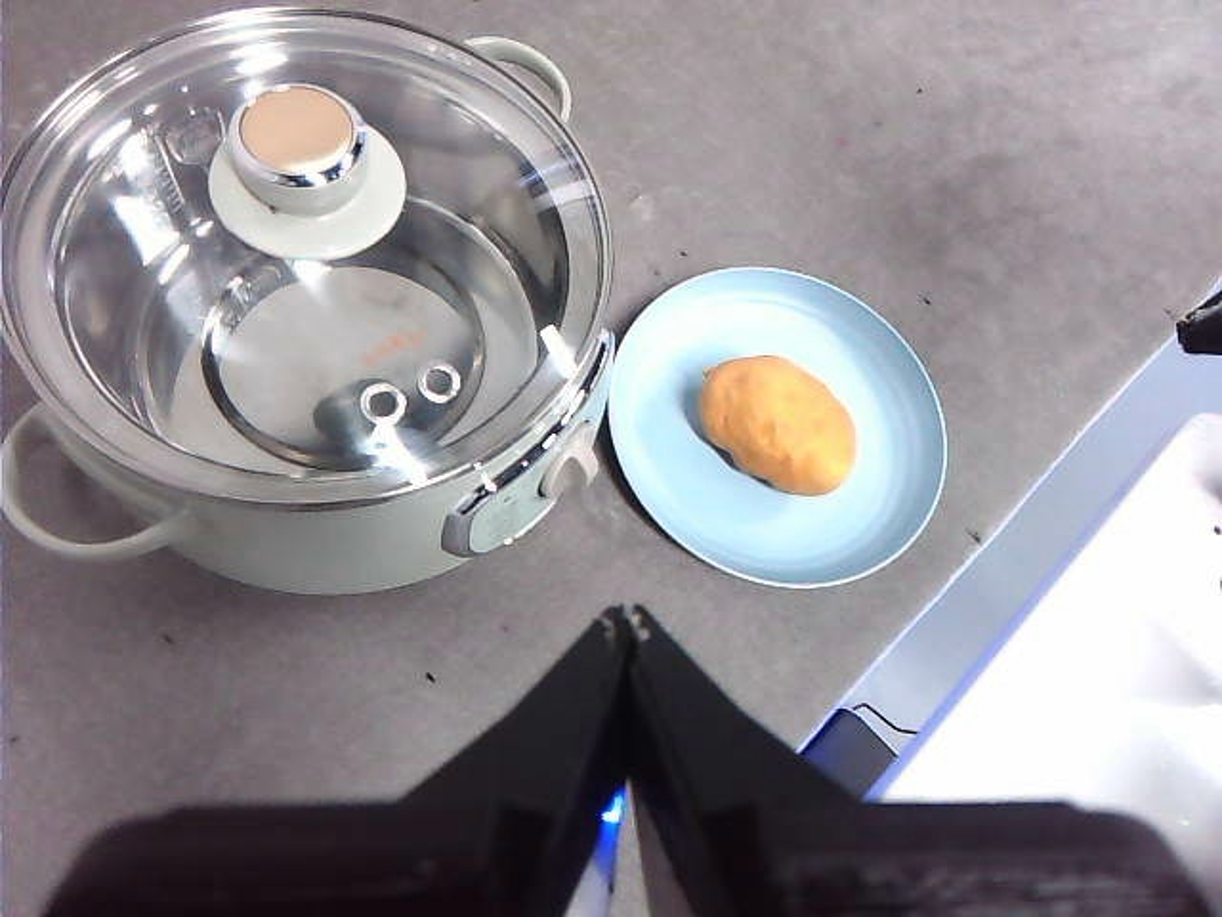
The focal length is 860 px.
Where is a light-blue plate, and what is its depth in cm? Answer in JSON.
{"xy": [898, 509], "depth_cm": 49.1}
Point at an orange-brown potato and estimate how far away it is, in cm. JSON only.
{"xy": [778, 423], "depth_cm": 45.9}
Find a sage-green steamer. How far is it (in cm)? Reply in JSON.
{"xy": [285, 545], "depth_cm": 34.1}
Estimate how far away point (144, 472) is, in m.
0.308
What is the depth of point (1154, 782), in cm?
46.4
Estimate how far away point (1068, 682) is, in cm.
47.9
